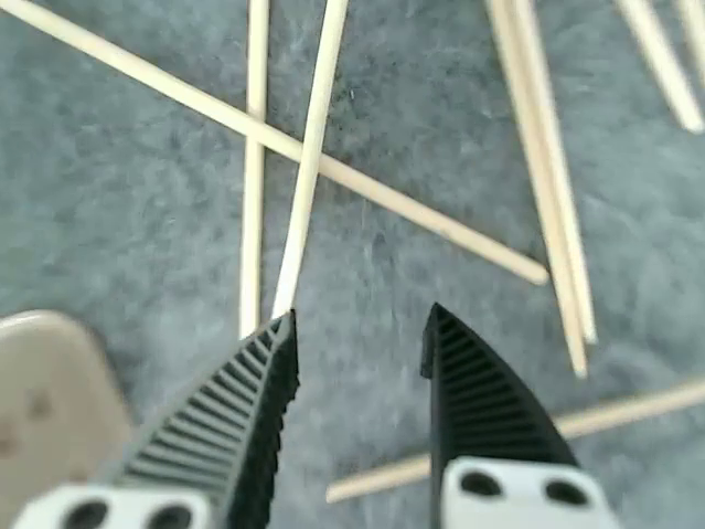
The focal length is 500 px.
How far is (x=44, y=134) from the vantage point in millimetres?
162

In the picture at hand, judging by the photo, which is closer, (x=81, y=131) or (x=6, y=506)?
(x=6, y=506)

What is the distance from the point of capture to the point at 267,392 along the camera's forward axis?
10.2cm

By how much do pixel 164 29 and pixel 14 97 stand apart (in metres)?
0.054

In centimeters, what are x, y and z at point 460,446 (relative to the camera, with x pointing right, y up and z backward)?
(1.9, -3.2, -8.7)

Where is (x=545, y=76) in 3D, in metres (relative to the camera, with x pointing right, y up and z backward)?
(0.058, 0.056, -0.151)

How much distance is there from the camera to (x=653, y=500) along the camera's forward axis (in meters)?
0.182

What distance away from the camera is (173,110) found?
16.0cm

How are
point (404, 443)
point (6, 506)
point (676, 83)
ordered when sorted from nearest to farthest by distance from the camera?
point (6, 506) → point (676, 83) → point (404, 443)

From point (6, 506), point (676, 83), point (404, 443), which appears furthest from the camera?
point (404, 443)

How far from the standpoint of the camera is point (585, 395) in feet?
0.567

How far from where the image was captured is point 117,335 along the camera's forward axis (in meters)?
0.174

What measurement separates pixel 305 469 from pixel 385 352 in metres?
0.054

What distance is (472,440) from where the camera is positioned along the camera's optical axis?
8.8cm

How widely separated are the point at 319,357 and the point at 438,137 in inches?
3.29

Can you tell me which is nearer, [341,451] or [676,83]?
[676,83]

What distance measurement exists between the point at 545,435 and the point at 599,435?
10.7cm

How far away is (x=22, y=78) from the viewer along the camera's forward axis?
0.160 metres

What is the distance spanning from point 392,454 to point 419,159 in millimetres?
104

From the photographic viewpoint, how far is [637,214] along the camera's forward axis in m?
0.157

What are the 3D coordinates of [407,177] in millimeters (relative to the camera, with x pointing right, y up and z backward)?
(18, 28, -161)

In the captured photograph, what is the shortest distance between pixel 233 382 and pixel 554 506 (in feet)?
0.203

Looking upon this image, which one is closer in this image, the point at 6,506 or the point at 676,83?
the point at 6,506
